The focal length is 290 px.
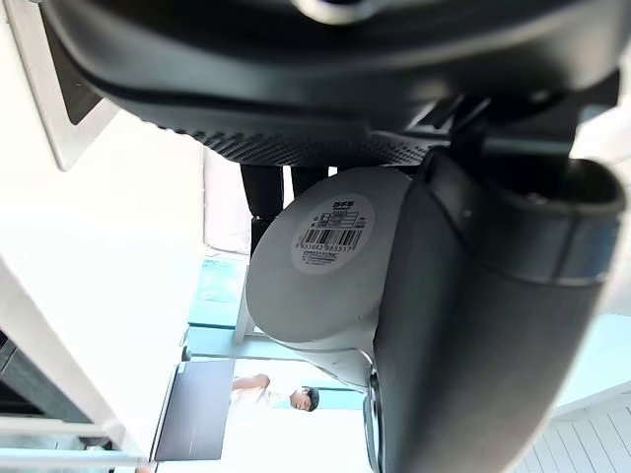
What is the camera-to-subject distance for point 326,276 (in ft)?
0.284

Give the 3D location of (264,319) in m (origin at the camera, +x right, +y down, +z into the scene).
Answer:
(-0.021, 0.021, 0.092)

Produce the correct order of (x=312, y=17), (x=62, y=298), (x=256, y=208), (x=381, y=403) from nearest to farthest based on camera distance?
(x=312, y=17) → (x=381, y=403) → (x=256, y=208) → (x=62, y=298)

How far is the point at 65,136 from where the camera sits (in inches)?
8.13

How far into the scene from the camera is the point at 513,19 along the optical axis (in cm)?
3.7

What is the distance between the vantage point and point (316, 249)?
0.094 meters

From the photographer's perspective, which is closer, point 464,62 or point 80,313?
point 464,62

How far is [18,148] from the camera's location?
0.167m

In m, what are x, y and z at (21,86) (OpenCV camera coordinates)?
(-0.174, -0.093, 0.159)

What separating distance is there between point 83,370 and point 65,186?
19.2cm

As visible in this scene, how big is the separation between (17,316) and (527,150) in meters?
0.320

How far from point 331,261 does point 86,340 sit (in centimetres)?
33.0

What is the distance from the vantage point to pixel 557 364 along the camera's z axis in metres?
0.045

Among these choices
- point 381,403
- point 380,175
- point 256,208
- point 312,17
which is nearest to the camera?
point 312,17

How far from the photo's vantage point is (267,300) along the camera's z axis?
0.095 meters

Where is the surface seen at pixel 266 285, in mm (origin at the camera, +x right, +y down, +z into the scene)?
(-21, 11, 98)

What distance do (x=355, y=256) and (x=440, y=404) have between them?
43 mm

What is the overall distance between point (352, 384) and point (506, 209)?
72 mm

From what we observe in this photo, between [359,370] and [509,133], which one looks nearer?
[509,133]

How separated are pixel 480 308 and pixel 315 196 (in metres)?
0.076

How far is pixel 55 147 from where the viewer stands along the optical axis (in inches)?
7.77

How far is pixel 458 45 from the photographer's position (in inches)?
1.55

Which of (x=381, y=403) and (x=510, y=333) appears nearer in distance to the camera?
(x=510, y=333)
